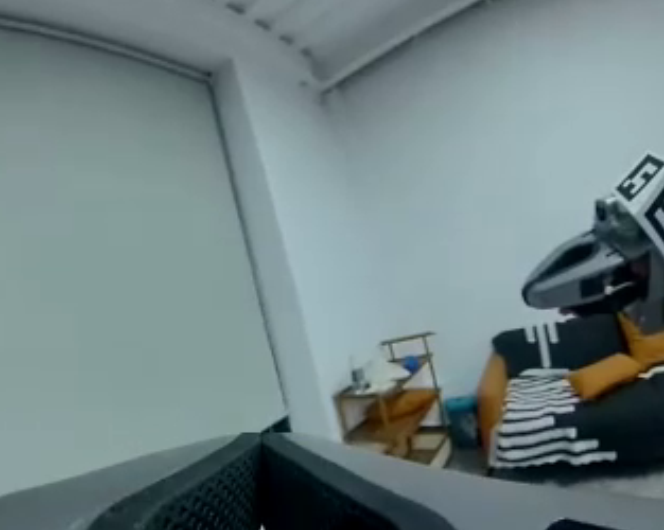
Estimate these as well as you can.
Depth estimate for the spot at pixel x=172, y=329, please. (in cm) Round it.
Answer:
109 cm.
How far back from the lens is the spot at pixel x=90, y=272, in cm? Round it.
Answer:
87 cm.
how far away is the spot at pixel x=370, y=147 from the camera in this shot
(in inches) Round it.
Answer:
90 in.
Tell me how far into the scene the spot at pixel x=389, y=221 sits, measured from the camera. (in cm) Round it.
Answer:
224 cm.
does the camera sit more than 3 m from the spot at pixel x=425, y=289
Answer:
No.
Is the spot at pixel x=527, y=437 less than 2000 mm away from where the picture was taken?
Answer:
Yes.
